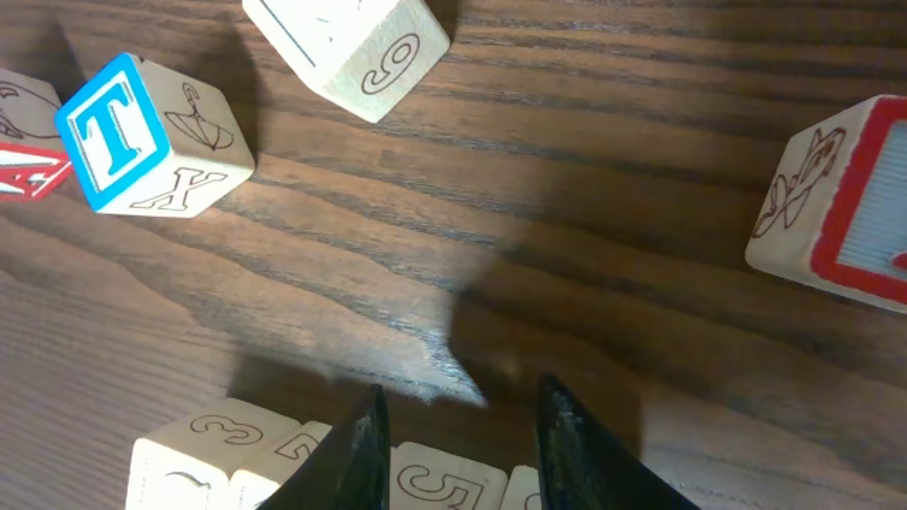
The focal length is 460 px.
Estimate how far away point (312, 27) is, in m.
0.096
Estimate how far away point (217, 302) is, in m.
0.142
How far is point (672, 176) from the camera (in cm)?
10.4
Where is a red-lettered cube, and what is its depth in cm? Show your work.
Location: (36, 167)
Opposite edges: (36, 80), (36, 199)
Size in pixels = 199 − 80 = 119 px
True size ≈ 4.0 cm
Distance = focal length × true size / size in pixels = 460 × 4.0 / 119 = 15.5 cm
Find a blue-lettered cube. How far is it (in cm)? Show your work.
Location: (162, 157)
Opposite edges: (115, 58), (187, 217)
Size in pixels = √((187 − 115)² + (217 − 58)²) = 175 px
True size ≈ 4.5 cm
Distance = focal length × true size / size in pixels = 460 × 4.5 / 175 = 11.8 cm
